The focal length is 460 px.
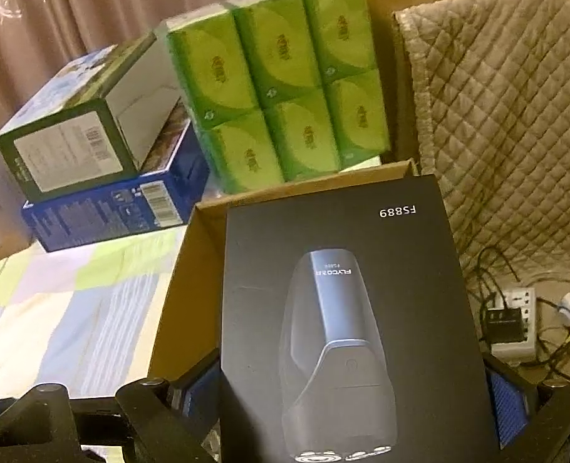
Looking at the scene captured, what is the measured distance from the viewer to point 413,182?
148 mm

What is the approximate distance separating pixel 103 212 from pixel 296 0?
38.8 cm

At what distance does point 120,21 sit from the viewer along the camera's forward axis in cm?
144.9

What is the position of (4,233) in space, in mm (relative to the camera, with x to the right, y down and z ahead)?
(-487, -1, 707)

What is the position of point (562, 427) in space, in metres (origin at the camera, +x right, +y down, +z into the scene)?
(0.048, 0.034, 0.067)

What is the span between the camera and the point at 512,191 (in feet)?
2.361

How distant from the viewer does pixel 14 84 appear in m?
1.559

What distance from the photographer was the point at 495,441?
0.098 meters

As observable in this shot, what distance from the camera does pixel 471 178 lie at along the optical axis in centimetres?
69.9

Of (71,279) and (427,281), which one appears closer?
(427,281)

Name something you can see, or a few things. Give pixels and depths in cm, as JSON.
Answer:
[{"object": "black shaver box", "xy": [352, 346], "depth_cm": 12.1}, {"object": "quilted chair", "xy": [523, 115], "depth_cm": 64.5}]

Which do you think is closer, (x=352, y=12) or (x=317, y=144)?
(x=352, y=12)

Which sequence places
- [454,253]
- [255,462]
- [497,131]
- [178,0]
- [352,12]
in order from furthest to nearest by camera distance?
[178,0], [497,131], [352,12], [454,253], [255,462]

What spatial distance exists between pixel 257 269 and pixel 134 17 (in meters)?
1.553

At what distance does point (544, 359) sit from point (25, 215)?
0.867 meters

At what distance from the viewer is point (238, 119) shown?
22.51 inches

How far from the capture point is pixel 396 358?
11.6 centimetres

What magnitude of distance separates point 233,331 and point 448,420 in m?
0.064
